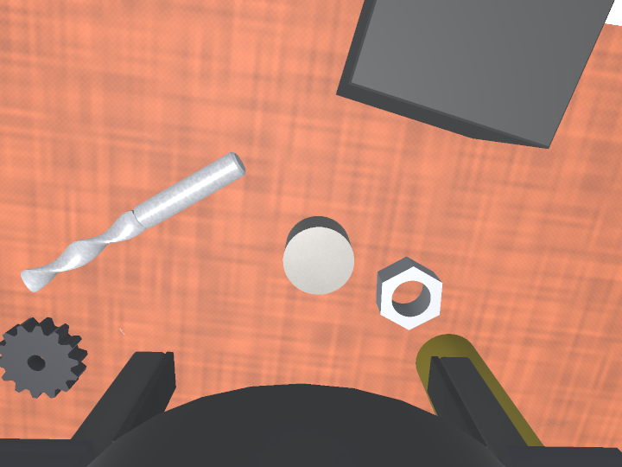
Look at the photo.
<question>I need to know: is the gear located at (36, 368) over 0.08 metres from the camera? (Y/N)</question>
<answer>Y</answer>
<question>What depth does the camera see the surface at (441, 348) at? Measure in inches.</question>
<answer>7.5</answer>
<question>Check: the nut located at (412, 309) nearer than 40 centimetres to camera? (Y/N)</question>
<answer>Y</answer>
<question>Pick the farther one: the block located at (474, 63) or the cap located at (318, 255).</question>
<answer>cap</answer>
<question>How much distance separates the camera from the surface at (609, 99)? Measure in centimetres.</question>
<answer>17.2</answer>
